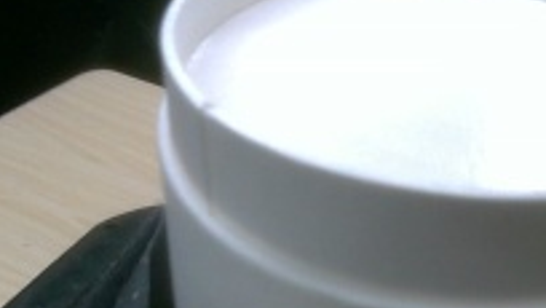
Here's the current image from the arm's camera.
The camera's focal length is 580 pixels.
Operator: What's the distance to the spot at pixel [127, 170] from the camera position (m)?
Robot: 0.476 meters
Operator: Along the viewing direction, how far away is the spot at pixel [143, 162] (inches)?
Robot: 19.0 inches
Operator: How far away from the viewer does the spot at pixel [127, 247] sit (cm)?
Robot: 8.2 centimeters
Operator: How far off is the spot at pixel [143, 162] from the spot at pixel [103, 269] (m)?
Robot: 0.414 meters
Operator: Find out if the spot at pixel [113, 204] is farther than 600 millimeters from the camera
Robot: No
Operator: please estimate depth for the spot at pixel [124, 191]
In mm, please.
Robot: 454 millimeters
